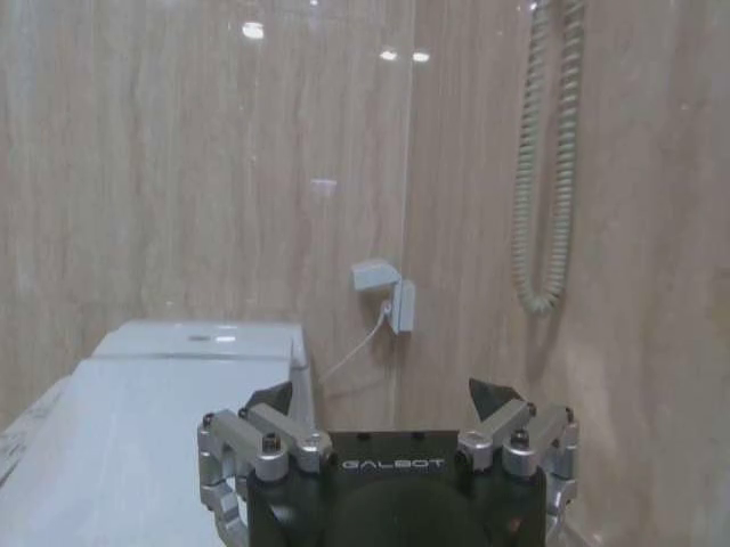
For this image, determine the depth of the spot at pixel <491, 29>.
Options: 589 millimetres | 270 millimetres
589 millimetres
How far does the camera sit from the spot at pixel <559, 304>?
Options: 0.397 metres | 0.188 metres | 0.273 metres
0.397 metres
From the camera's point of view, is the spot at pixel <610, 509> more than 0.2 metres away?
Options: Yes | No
Yes
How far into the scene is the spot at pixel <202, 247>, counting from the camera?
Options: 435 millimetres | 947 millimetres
947 millimetres
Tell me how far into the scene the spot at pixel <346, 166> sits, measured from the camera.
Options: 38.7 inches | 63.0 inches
38.7 inches
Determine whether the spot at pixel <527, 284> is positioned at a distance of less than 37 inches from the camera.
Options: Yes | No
Yes
